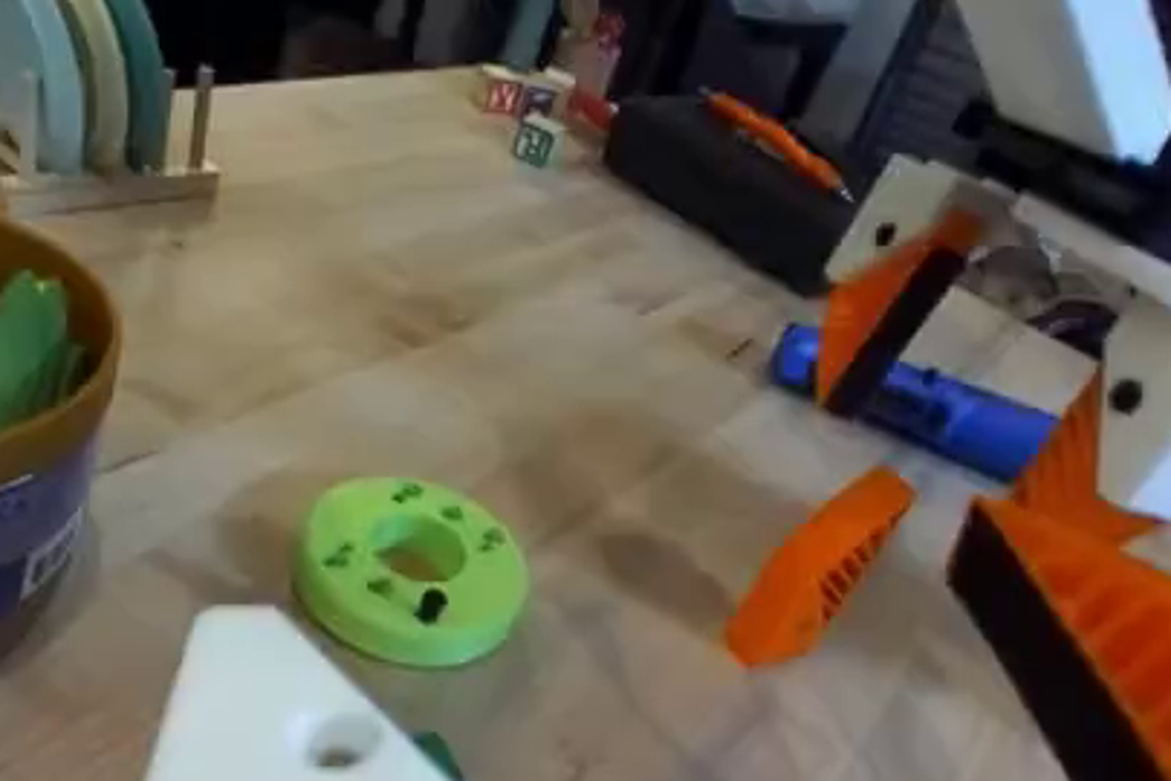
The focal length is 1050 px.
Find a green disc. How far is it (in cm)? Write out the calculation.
Pixel: (409, 556)
Edge pixels: (304, 527), (517, 618)
Size in the image = √((517 − 304)² + (618 − 527)²) = 232 px
True size ≈ 8.6 cm
Depth = focal length × true size ÷ size in the image = 1050 × 8.6 ÷ 232 = 38.9 cm
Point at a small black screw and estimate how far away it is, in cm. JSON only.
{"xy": [1129, 391], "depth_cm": 32.3}
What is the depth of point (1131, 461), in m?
0.314
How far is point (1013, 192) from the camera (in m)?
0.371
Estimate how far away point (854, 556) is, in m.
0.417
